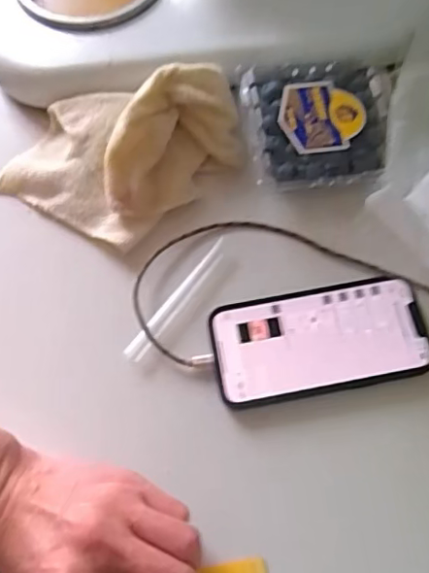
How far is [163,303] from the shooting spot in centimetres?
41.4

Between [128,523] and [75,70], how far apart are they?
342 millimetres

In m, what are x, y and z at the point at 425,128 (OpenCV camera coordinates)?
(0.146, -0.109, 0.388)

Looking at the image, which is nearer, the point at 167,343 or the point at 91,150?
the point at 167,343

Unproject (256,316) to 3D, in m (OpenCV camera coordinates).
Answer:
(0.030, 0.021, 0.403)

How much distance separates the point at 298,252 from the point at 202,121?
0.12 m

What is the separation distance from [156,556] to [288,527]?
0.597 ft

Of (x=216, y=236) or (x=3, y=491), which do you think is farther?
(x=216, y=236)

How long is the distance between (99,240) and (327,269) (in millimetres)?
172

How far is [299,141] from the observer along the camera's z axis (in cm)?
43.4

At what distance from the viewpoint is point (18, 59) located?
46.6 centimetres

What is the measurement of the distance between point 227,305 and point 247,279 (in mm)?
27

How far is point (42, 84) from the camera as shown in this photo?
18.64 inches

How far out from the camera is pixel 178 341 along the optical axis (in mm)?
402

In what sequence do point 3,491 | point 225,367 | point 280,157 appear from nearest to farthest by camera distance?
point 3,491, point 225,367, point 280,157

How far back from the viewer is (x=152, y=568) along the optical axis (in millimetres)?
295

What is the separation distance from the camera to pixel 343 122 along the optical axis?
43.6 centimetres

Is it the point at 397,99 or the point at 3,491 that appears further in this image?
the point at 397,99

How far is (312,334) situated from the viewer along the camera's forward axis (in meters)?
0.40

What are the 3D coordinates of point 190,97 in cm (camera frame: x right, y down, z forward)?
(-1.8, -14.5, 43.8)

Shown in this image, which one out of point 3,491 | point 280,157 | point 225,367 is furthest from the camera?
point 280,157

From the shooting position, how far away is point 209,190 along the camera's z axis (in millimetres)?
450

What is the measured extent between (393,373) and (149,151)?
23.4 cm
